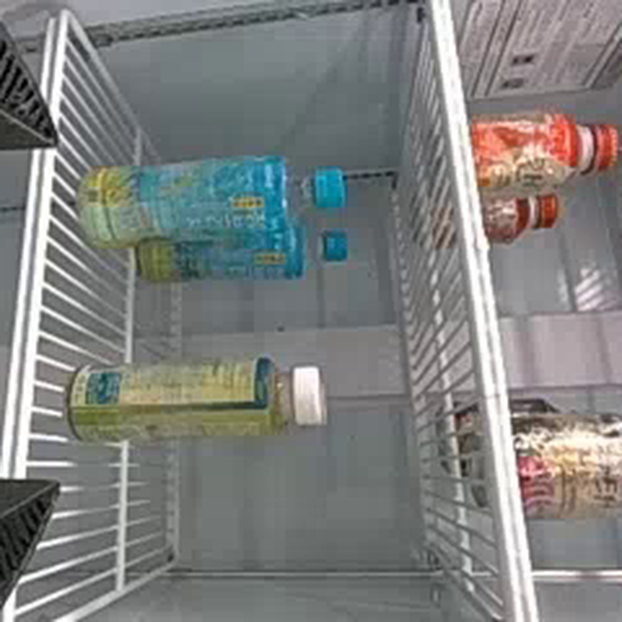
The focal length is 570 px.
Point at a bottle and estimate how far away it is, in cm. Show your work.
Pixel: (213, 397)
Endpoints: (67, 405), (324, 393)
Span in the image = √((324 - 67)² + (405 - 393)²) = 257 px
Physical span ≈ 18.9 cm
Depth = focal length × physical span / span in the image = 570 × 18.9 / 257 = 41.9 cm
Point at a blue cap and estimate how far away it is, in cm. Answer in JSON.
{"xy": [327, 180], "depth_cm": 43.4}
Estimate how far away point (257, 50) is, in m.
0.497
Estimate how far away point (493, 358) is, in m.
0.318
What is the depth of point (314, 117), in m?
0.595
